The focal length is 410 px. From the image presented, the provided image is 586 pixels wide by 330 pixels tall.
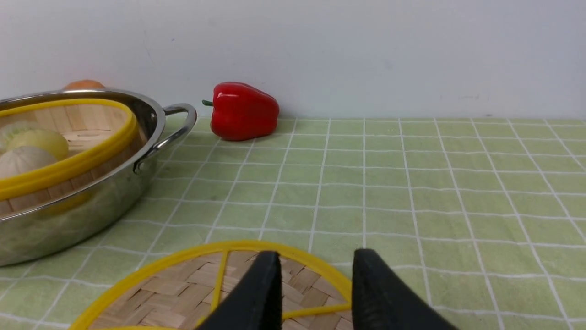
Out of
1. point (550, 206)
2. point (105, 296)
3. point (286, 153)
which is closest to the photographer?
point (105, 296)

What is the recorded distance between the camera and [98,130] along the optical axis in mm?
512

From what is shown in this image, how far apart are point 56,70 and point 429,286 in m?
0.596

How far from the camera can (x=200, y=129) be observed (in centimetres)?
60.2

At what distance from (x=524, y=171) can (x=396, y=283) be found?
42.7cm

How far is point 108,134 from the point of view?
0.498 meters

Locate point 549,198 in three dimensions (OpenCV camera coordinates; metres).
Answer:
(0.246, 0.025, 0.414)

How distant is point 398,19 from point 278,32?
0.152 m

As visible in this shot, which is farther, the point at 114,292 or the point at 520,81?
the point at 520,81

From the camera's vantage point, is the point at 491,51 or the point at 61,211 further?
the point at 491,51

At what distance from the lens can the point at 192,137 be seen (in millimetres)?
580

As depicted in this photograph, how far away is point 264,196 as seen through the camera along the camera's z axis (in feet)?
1.455

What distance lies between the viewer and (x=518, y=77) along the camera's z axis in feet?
1.773

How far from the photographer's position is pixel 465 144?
518 mm

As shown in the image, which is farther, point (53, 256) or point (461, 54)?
point (461, 54)

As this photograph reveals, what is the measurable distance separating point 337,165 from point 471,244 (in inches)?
7.12

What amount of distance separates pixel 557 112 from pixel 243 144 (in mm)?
424

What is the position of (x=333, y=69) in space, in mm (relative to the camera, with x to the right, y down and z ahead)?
(44, -140, 563)

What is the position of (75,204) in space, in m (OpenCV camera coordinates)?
(-0.192, 0.027, 0.356)

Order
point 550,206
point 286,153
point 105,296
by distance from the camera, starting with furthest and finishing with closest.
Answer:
point 286,153 → point 550,206 → point 105,296

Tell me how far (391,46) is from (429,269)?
1.018 feet

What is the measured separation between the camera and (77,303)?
13.01 inches

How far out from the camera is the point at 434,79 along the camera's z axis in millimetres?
555
